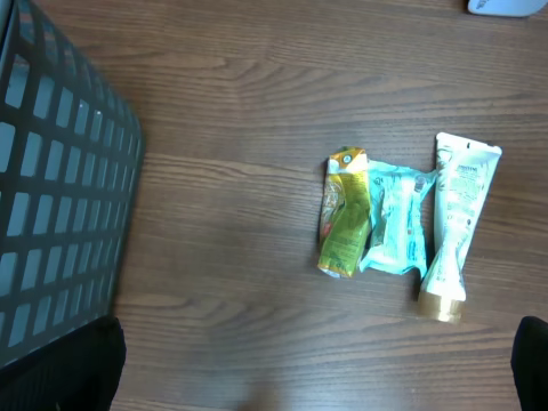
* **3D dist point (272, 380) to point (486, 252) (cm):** 29.3
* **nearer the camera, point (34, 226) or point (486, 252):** point (34, 226)
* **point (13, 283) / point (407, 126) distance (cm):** 39.6
